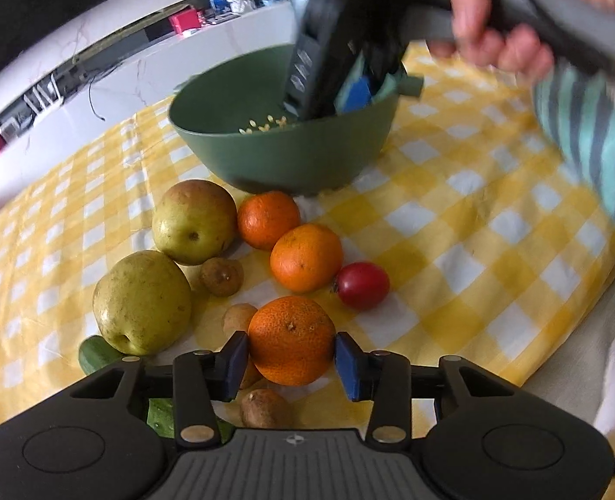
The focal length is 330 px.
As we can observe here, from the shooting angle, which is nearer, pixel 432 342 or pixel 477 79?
pixel 432 342

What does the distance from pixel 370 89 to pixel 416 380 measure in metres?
0.216

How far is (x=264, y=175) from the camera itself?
0.225 metres

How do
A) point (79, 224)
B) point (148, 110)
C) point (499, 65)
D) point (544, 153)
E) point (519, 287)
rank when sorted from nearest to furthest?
1. point (499, 65)
2. point (519, 287)
3. point (544, 153)
4. point (79, 224)
5. point (148, 110)

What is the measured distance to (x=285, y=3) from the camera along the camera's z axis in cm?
138.9

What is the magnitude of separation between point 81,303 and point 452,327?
289 millimetres

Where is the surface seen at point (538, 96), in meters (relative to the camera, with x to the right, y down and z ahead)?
(0.254, -0.170, 0.261)

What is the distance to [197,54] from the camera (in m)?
1.374

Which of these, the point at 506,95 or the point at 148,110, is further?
the point at 148,110

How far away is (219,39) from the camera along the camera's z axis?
1.377m

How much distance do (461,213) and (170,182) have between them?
27.4 centimetres

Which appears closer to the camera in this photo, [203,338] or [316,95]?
[316,95]

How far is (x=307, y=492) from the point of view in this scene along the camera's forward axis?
44 millimetres

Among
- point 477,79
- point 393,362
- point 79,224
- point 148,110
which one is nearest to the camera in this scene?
point 393,362

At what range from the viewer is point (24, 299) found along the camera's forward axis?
0.250m

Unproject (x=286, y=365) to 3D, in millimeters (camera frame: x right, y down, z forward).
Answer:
(-9, 52, 141)

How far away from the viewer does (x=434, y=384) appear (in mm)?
90

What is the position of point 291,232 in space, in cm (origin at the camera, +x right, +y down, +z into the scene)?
(-1.0, -1.1, 20.1)

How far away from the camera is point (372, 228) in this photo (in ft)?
0.760

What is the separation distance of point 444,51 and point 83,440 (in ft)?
0.746

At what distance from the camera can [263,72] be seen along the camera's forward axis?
0.315 meters

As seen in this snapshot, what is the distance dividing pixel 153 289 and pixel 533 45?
0.825 feet

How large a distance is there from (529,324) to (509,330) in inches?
0.64
